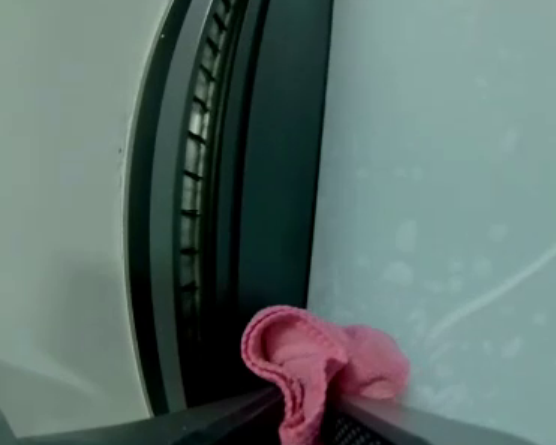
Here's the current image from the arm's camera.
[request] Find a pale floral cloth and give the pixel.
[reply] I can't find the pale floral cloth in this picture.
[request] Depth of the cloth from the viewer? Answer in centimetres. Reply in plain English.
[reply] Depth: 8.6 cm.
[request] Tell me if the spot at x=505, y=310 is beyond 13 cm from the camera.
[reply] no
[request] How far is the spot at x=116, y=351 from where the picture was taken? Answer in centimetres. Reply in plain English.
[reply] It's roughly 14.4 cm from the lens.
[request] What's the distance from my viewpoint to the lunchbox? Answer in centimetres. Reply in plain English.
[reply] I can't see the lunchbox here.
